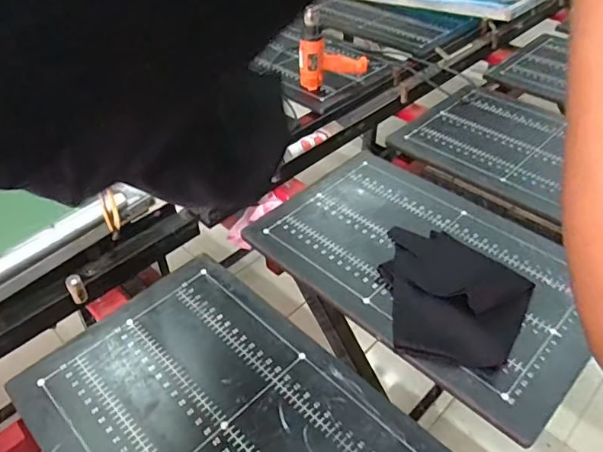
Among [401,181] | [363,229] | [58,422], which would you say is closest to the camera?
[58,422]

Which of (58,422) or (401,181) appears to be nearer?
(58,422)

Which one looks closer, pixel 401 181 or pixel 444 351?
pixel 444 351

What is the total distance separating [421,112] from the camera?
144.2 centimetres

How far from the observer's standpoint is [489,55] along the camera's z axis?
1820 mm

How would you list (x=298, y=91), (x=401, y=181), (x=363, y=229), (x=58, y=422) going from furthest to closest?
(x=298, y=91)
(x=401, y=181)
(x=363, y=229)
(x=58, y=422)

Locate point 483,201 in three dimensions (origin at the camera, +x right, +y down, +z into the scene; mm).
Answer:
(388, -53, 1108)

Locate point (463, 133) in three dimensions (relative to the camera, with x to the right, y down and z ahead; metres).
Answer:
(0.417, -0.240, 1.336)

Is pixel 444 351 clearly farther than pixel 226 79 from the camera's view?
Yes

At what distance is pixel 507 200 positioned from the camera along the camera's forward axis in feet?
3.76

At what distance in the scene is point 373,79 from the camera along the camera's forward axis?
59.97 inches

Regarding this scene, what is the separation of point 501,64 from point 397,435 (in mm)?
1341

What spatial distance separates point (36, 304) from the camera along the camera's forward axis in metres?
0.86

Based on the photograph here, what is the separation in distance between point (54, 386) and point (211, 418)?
0.836ft

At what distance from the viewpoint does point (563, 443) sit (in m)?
1.60

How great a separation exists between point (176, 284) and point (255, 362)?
0.23m

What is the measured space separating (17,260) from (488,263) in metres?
0.84

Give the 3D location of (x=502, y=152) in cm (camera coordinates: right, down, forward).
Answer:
(49.2, -18.2, 127.3)

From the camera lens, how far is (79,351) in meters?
0.80

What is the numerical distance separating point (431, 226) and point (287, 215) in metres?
0.30

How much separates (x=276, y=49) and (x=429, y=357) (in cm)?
120.7

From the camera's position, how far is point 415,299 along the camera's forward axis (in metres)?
0.87

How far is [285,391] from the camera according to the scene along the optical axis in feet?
2.47
